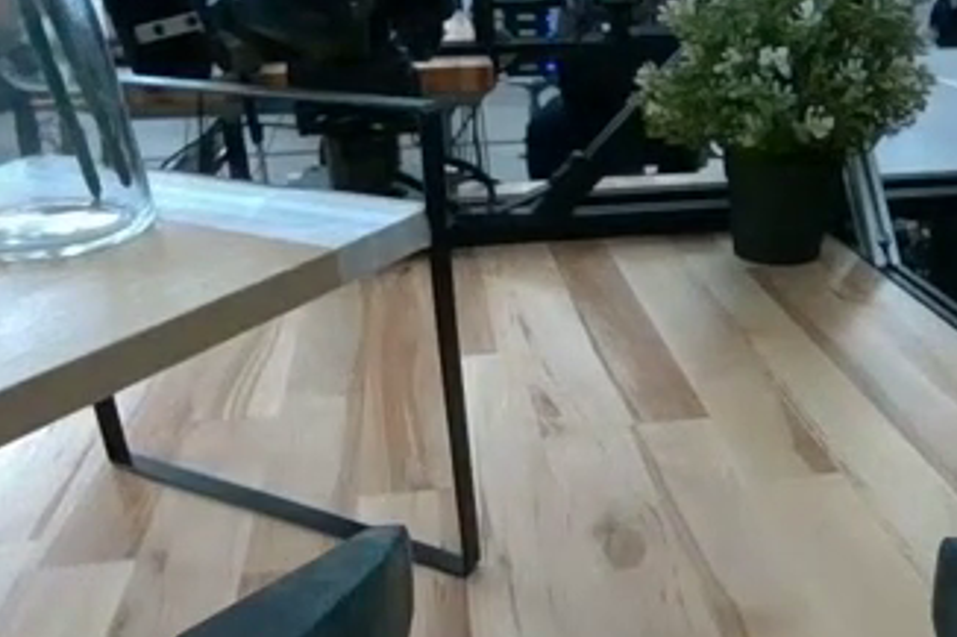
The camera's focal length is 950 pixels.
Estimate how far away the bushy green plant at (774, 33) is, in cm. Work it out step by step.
Actual span: about 15.9 cm
Opposite edges: (676, 33), (923, 33)
Apparent span = 923 - 676 = 247 px
Depth = focal length * actual span / apparent span = 950 * 15.9 / 247 = 61.2 cm
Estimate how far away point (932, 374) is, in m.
0.542
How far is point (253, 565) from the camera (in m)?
0.390
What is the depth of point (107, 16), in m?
0.517
